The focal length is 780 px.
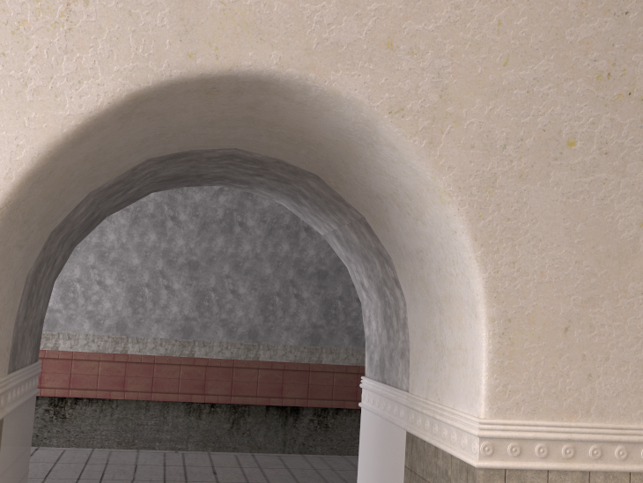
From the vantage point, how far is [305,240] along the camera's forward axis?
39.2 feet

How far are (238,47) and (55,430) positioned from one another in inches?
376

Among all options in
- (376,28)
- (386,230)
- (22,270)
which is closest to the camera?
(376,28)

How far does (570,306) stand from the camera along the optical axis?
4357 mm

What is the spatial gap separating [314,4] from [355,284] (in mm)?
3692

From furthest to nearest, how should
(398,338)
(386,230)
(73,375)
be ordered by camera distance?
(73,375)
(398,338)
(386,230)

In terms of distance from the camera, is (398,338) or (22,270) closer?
(22,270)

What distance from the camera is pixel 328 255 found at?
12.1m

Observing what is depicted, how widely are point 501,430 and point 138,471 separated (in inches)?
198

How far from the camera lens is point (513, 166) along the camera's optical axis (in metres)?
4.06

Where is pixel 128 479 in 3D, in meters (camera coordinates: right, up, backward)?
(-1.92, -2.36, -7.82)

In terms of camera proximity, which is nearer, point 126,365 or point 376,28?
point 376,28

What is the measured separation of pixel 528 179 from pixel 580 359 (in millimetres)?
1092

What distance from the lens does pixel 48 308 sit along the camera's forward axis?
11.6 m

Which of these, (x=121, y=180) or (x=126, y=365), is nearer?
(x=121, y=180)

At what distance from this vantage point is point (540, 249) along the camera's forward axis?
426 centimetres

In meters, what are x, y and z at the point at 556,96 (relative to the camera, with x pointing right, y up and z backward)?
(1.18, 0.73, -3.91)

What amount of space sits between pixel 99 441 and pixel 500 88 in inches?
382

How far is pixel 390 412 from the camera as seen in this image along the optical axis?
5.92m

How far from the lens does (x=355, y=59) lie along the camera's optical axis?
145 inches

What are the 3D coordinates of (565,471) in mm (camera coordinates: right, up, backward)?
(1353, -1269, -4356)

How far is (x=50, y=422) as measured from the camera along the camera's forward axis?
38.2ft

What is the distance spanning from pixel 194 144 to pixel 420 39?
204 cm
